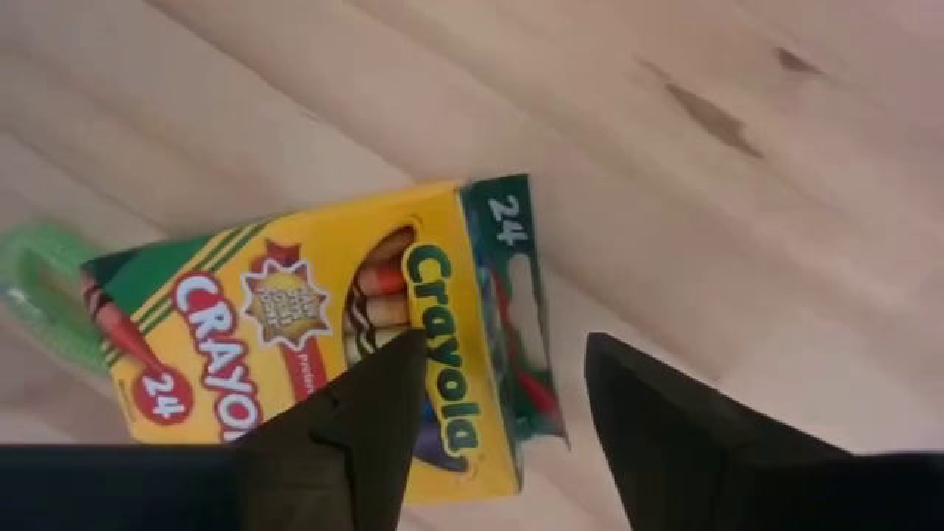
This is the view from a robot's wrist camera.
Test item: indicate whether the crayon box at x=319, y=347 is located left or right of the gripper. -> left
